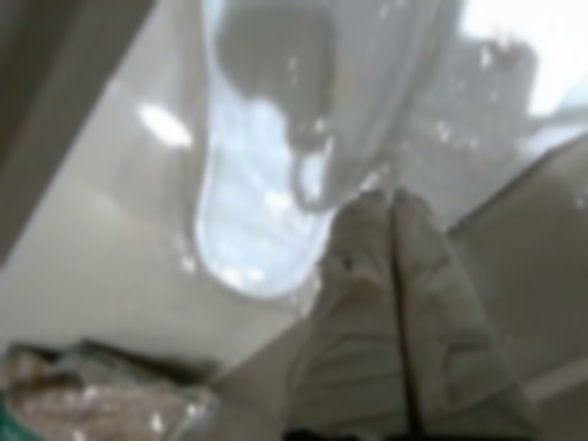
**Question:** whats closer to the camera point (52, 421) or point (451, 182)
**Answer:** point (451, 182)

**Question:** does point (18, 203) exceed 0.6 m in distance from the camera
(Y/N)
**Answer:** N

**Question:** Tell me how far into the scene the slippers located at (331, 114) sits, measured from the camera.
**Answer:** 0.265 m

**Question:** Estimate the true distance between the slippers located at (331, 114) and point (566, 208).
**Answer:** 0.152 m

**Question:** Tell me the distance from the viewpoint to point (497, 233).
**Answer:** 0.300 m

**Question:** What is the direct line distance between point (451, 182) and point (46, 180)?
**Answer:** 0.280 m

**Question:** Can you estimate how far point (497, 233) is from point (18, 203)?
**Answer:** 0.343 m

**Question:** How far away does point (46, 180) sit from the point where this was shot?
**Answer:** 0.361 m

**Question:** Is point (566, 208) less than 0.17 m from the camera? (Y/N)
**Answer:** N

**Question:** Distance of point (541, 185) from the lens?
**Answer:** 0.278 m

